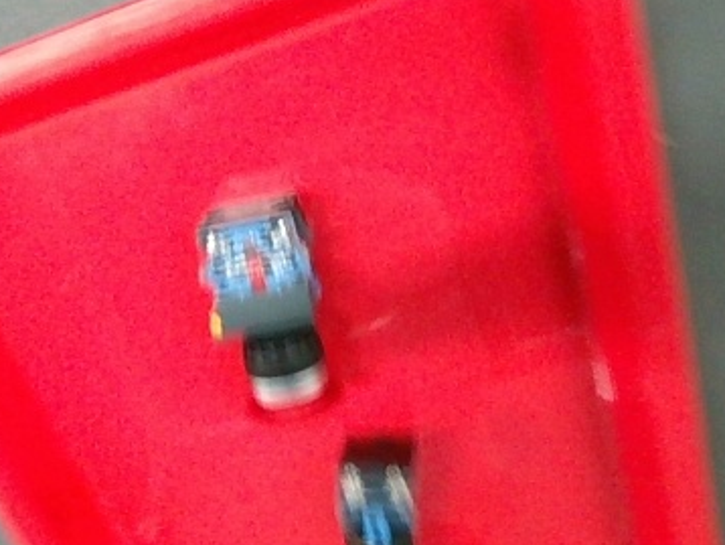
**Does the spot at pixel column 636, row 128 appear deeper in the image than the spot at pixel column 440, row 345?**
No.

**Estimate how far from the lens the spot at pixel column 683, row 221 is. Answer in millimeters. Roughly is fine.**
Approximately 286 mm.

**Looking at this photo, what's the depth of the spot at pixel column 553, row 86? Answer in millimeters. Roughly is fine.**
Approximately 259 mm.

